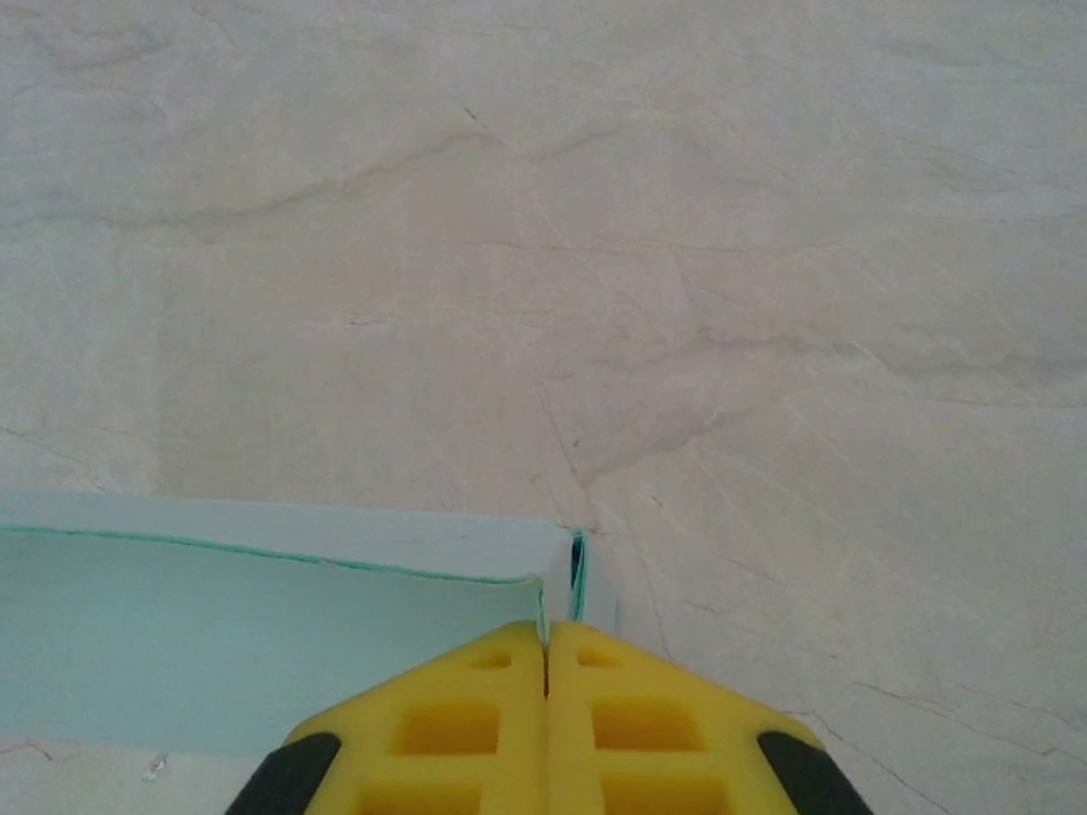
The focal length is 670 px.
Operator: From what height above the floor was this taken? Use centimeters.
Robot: 22.0 cm.
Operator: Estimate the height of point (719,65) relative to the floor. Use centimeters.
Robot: 0.0 cm.
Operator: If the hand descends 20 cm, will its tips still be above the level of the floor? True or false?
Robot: False.
